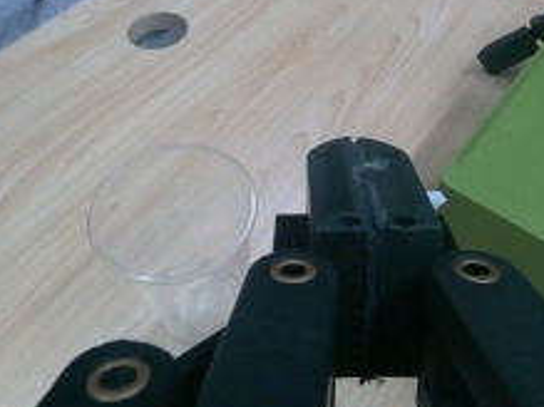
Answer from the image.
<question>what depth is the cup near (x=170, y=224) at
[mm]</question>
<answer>roughly 271 mm</answer>
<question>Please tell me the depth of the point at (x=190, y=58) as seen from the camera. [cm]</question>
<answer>roughly 42.8 cm</answer>
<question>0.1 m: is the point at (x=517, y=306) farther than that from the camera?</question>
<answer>nope</answer>
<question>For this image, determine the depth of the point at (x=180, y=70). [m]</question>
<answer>roughly 0.419 m</answer>
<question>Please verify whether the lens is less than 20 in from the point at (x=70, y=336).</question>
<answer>yep</answer>
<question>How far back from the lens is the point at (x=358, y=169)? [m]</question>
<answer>roughly 0.103 m</answer>
